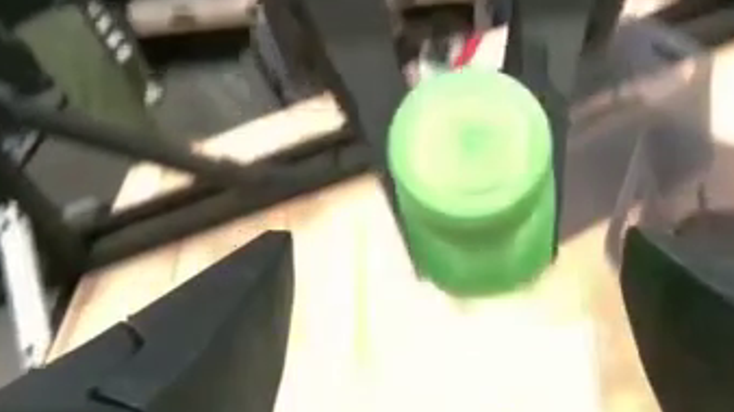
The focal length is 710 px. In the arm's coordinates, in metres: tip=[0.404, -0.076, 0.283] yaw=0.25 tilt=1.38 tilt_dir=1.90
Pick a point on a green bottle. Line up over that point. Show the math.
Green bottle: at (470, 126)
Where the gripper would land: (474, 268)
Gap right in the picture ≈ 0.009 m
Gap up in the picture ≈ -0.002 m
Picture right, in the arm's axes = (cos(yaw), sin(yaw)) = (cos(0.25), sin(0.25)) = (0.969, 0.247)
Picture up, in the arm's axes = (-sin(yaw), cos(yaw)) = (-0.247, 0.969)
Move = gap right × picture right + gap up × picture up = 0.009 × (0.969, 0.247) + (-0.002) × (-0.247, 0.969) = (0.009, 0.000) m
Target = tip + move = (0.404, -0.076) + (0.009, 0.000) = (0.413, -0.076) m
Distance to move = √(0.009² + 0.000²) = 0.009 m
Lined up before the move (within 0.02 m)? 0.009 < 0.02, so yes
